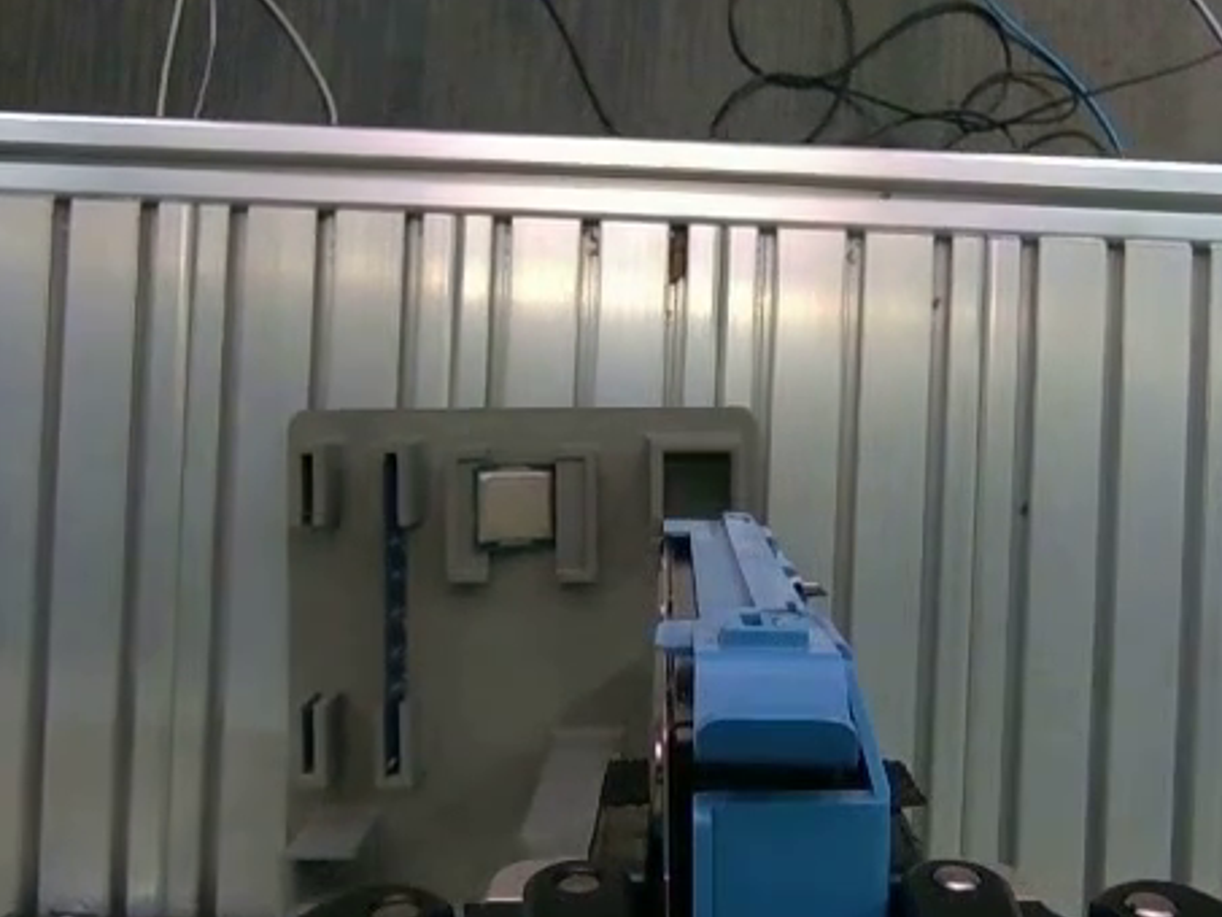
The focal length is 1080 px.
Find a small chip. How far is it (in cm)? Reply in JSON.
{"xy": [513, 508], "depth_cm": 46.4}
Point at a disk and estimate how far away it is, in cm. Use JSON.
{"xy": [770, 815], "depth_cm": 11.3}
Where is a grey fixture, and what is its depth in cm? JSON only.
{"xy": [349, 656], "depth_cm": 47.0}
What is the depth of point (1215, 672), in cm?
48.4
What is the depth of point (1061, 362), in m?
0.49
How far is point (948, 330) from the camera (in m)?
0.49
